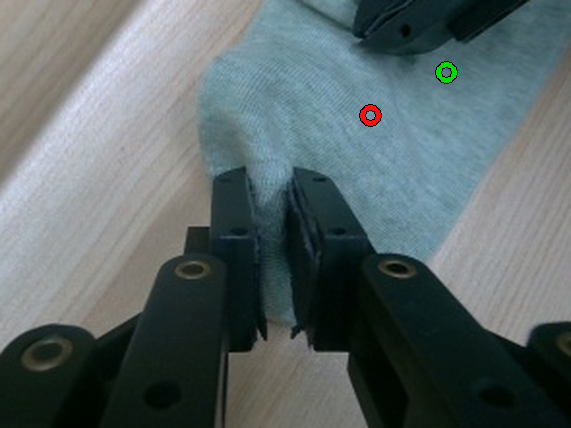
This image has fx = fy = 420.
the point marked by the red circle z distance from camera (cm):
10.1
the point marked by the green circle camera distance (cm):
12.0
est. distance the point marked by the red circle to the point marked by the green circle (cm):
3.4
